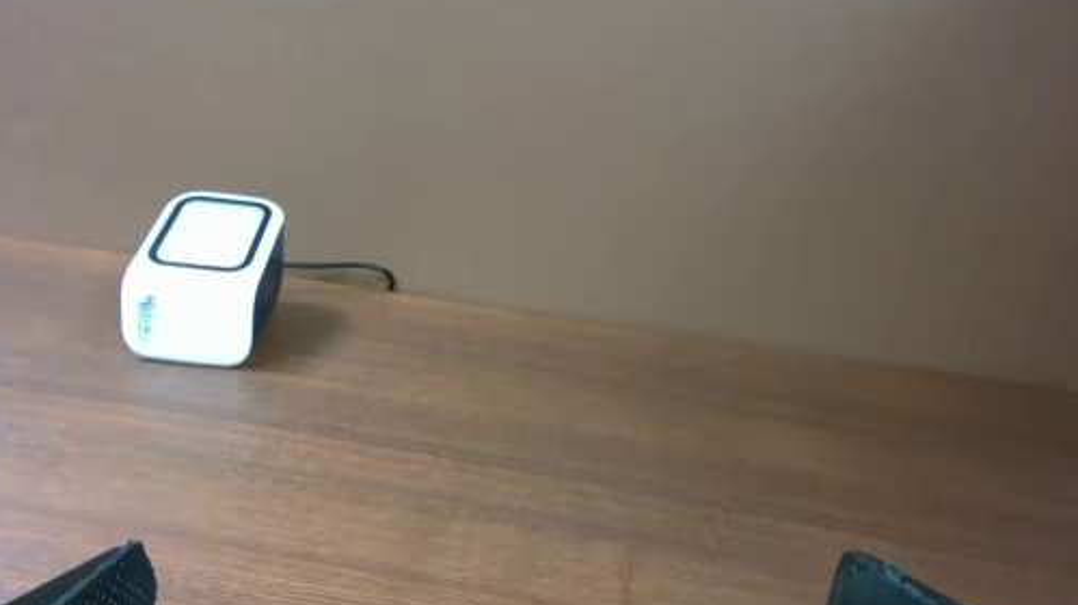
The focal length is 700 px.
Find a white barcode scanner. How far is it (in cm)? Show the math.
Position in the image: (201, 281)
Edge pixels: (128, 269), (280, 286)
Apparent span = √((280 − 128)² + (286 − 269)²) = 153 px
Physical span ≈ 10.1 cm
Depth = focal length × physical span / apparent span = 700 × 10.1 / 153 = 46.2 cm
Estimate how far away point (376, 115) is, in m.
0.577
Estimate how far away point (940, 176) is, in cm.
55.9
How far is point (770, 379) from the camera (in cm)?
57.4
